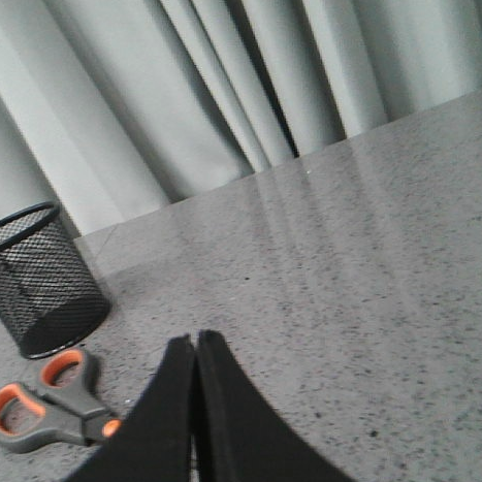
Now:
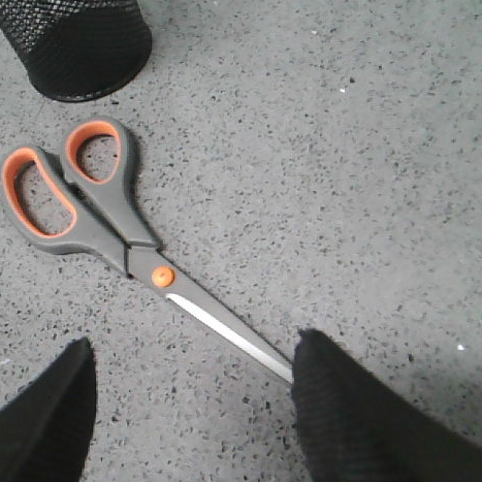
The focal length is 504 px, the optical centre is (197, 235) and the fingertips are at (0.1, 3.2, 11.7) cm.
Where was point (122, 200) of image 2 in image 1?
[81, 390]
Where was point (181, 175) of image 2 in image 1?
[130, 368]
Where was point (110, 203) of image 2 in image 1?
[71, 395]
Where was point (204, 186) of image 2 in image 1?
[148, 367]
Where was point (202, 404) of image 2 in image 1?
out of view
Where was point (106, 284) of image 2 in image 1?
[68, 457]
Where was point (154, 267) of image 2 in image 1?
[104, 423]
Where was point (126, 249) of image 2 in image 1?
[82, 422]
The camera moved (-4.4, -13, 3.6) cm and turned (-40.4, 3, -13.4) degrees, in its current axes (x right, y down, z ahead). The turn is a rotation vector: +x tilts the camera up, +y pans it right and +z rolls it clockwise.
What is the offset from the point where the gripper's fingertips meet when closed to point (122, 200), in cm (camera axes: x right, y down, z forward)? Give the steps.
In image 1: (81, 390)
Lens distortion: small
Without the rotation = (81, 390) rotated by (40.4, -3, 13.4) degrees = (54, -18)
Disparity in y = -18 - 200 = -218 px
Pixels from centre = -18 - 235 = -253 px
Depth = (focal length * move down - pixels from centre * move ahead) / disparity = (504 * (-13) - (-253) * 3.6) / (-218) = (-6552 - (-910.8)) / (-218) = -5641.2 / (-218) = 25.9 cm
Right of the camera = (x - centre x) * depth / focal length = (122 - 197) * 25.9 / 504 = -3.9 cm
Down from the camera = (y - centre y) * depth / focal length = (200 - 235) * 25.9 / 504 = -1.8 cm
Offset = (right, down, depth) - fingertips = (-3.9, -1.8, 25.9) - (0.1, 3.2, 11.7) = (-4.0, -5.0, 14.2) cm
Between the fingers? no
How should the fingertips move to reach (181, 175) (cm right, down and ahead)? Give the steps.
In image 1: (130, 368)
Lens distortion: small
Without the rotation = (130, 368) rotated by (40.4, -3, 13.4) degrees = (109, -30)
Disparity in y = -30 - 175 = -205 px
Pixels from centre = -30 - 235 = -265 px
Depth = (focal length * move down - pixels from centre * move ahead) / disparity = (504 * (-13) - (-265) * 3.6) / (-205) = (-6552 - (-954)) / (-205) = -5598 / (-205) = 27.3 cm
Right of the camera = (x - centre x) * depth / focal length = (181 - 197) * 27.3 / 504 = -0.9 cm
Down from the camera = (y - centre y) * depth / focal length = (175 - 235) * 27.3 / 504 = -3.2 cm
Offset = (right, down, depth) - fingertips = (-0.9, -3.2, 27.3) - (0.1, 3.2, 11.7) = (-1.0, -6.4, 15.6) cm
Between the fingers? no
